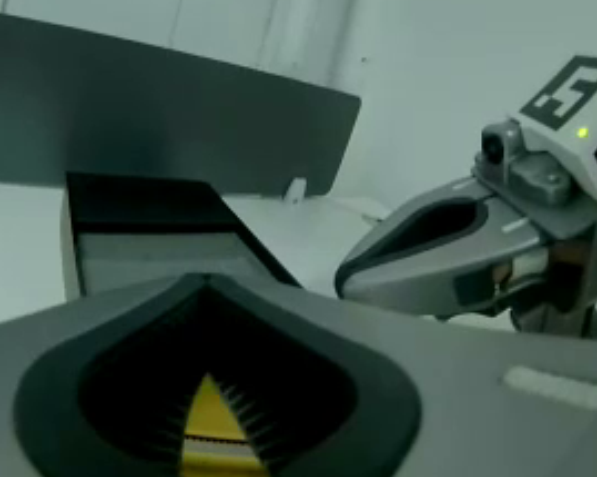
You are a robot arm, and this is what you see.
The lid seen at x=152, y=218 has a depth from the camera of 35.1 centimetres.
Measured from the camera, point x=214, y=27 is 53.3 centimetres away.
The direct distance between the lid seen at x=152, y=218 and point x=3, y=225 works out to 19.9 centimetres.
Going straight from point x=185, y=240 to point x=214, y=249 covers 3.4 centimetres.
The nearer to the camera, of point x=500, y=103 and point x=214, y=249, is point x=214, y=249.
Looking through the camera, point x=185, y=240 is about 36.7 centimetres away.
Of point x=402, y=280 and point x=491, y=67, the one nearer the lens is point x=402, y=280.
The z-distance from the camera to point x=3, y=225 is 32.2 centimetres.
